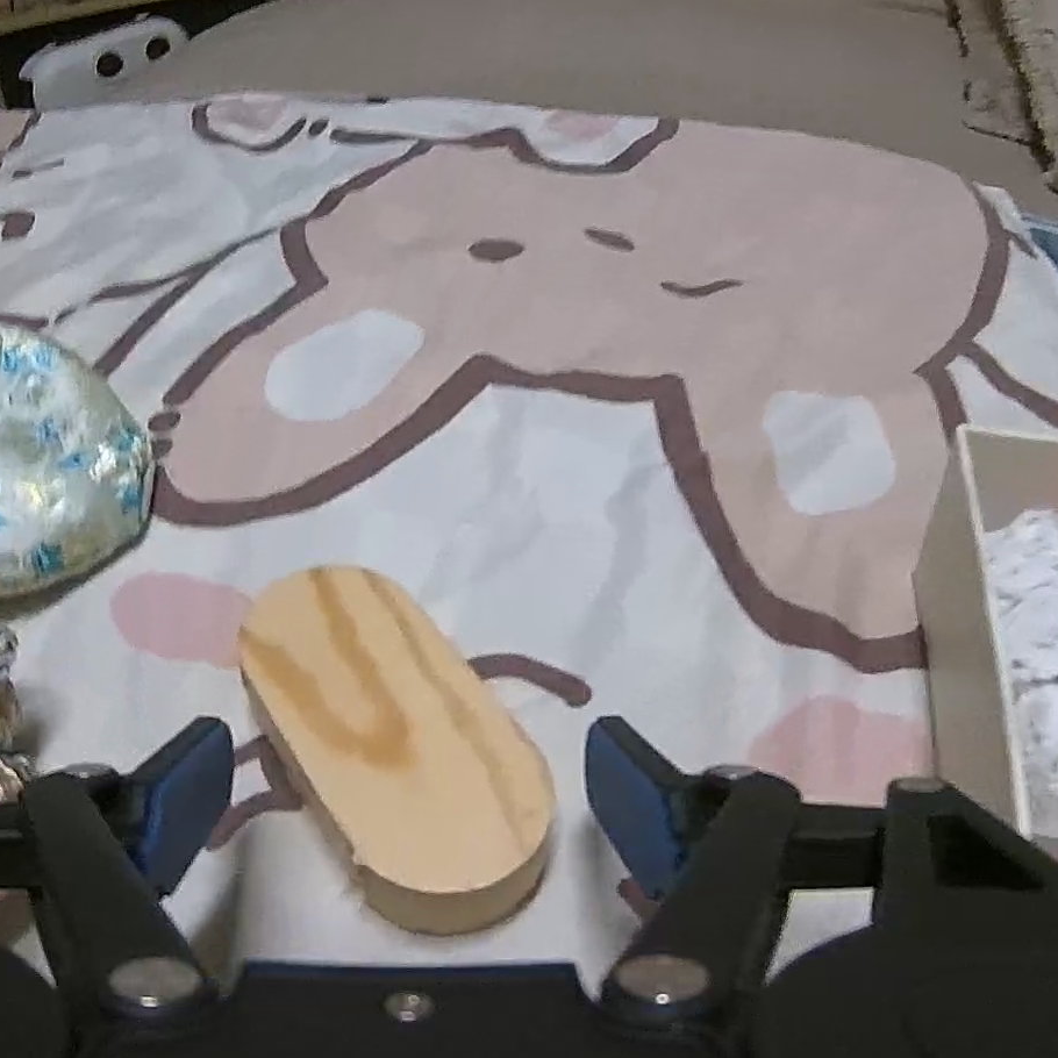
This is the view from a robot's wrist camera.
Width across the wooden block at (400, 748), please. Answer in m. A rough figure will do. 0.04
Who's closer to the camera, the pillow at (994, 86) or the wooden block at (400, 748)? wooden block
